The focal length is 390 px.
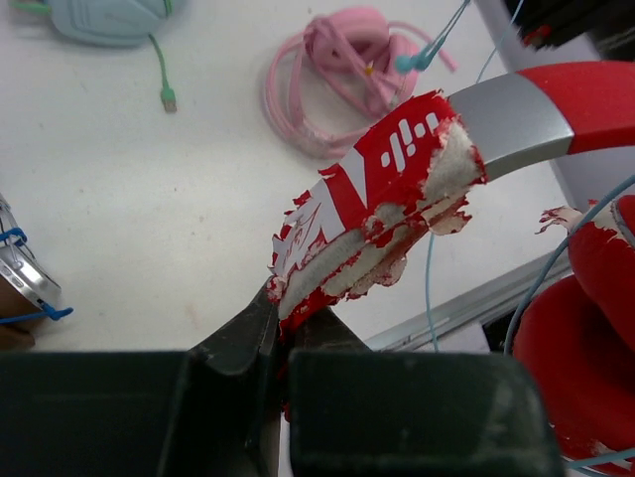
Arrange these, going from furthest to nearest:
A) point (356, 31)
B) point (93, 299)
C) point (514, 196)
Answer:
point (514, 196) > point (356, 31) > point (93, 299)

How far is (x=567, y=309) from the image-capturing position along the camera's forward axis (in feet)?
0.476

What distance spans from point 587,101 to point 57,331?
0.436 metres

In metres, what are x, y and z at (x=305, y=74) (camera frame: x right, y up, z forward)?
(-0.007, 0.241, 0.557)

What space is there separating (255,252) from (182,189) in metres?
0.112

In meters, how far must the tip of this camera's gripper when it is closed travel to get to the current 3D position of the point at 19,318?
0.277

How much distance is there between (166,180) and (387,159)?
1.361 ft

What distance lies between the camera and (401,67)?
49.0cm

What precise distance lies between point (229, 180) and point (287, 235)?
38.8cm

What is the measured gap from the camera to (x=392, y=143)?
3.03 inches

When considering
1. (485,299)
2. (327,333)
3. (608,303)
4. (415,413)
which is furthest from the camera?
(485,299)

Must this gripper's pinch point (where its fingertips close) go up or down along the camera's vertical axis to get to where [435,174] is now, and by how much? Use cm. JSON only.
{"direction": "up", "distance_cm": 2.9}

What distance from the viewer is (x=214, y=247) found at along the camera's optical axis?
449mm

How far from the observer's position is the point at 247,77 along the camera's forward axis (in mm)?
520

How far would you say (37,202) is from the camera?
0.391 m

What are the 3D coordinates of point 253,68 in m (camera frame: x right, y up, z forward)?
(-0.077, 0.236, 0.527)

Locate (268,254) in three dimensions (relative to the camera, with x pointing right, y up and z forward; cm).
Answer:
(-5.0, -1.5, 47.2)

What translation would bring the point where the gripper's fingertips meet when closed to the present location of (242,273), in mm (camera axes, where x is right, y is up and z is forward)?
(-73, -20, 305)

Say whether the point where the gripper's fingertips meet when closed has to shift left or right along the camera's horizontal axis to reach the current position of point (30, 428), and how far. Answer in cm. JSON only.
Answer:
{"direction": "left", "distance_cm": 1.7}

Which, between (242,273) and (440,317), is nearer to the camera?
(242,273)

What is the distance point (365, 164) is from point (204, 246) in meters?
0.387

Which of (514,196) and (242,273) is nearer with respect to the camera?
(242,273)

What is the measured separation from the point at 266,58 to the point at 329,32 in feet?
0.330

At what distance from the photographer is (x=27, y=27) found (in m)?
0.427

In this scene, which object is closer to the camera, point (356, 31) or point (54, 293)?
point (54, 293)

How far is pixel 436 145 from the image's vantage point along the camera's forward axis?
6.7cm

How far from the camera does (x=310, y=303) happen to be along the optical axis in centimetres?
9.3
